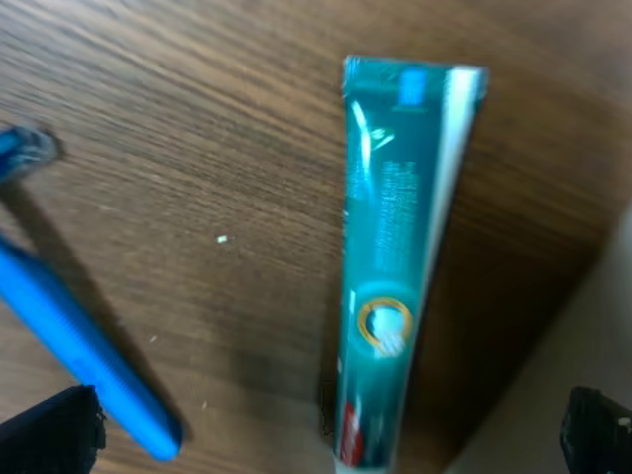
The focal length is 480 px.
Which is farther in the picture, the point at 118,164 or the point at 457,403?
the point at 457,403

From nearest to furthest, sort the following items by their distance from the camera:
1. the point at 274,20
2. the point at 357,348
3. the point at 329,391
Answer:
the point at 274,20 < the point at 357,348 < the point at 329,391

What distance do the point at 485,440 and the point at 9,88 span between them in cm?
18.6

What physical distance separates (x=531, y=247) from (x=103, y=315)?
0.442ft

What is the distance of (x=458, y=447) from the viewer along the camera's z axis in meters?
0.183

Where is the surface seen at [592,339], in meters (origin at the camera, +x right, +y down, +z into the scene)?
(0.084, 0.031, 0.143)

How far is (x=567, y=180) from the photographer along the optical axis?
141 millimetres

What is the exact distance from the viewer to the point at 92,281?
5.72 inches

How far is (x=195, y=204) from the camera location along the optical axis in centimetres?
13.7

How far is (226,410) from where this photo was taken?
16.9cm

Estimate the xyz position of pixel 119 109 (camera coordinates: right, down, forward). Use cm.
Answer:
(-5.0, -3.3, 12.6)

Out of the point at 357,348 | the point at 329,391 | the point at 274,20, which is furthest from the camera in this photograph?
the point at 329,391

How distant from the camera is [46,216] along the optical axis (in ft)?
0.447

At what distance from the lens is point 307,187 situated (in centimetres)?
13.7

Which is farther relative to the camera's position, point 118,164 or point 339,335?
point 339,335

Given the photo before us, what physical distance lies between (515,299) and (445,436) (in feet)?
0.204

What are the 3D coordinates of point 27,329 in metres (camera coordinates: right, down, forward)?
(-0.089, 0.028, 0.151)

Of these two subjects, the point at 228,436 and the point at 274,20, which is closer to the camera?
the point at 274,20

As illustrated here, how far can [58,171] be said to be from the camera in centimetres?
13.1

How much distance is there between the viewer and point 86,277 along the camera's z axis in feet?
0.475

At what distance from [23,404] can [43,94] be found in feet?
0.342

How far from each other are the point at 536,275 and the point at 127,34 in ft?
0.449

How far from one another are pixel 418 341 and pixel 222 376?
0.067 metres
